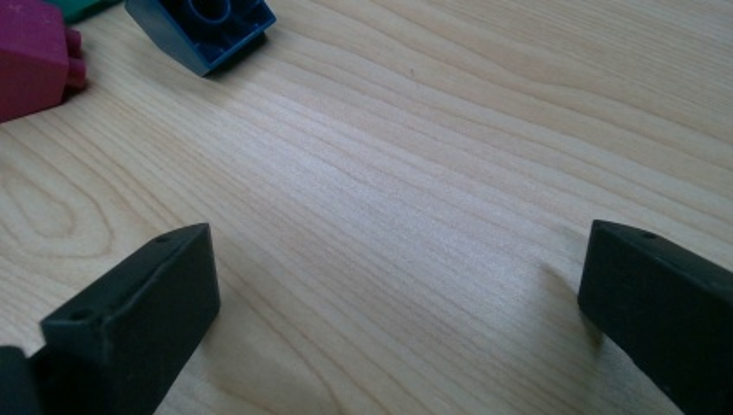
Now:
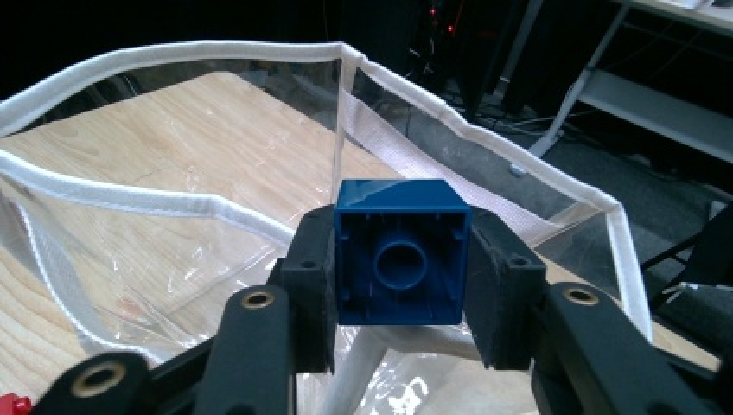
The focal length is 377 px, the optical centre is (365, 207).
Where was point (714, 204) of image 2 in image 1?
out of view
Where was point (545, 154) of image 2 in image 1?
out of view
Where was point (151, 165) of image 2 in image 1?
out of view
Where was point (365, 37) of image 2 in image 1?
out of view
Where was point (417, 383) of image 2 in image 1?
out of view
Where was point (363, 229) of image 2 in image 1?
moved
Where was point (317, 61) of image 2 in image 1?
out of view
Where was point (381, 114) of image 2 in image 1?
out of view
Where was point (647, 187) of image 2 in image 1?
out of view
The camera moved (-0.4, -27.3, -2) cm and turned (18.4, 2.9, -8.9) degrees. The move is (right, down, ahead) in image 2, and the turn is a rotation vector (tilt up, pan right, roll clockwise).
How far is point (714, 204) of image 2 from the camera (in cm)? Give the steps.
Same point in image 1: out of view, so can't triangulate
Depth ~ 164.6 cm
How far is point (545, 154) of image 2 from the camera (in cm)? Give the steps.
Same point in image 1: out of view, so can't triangulate
Depth ~ 176.1 cm
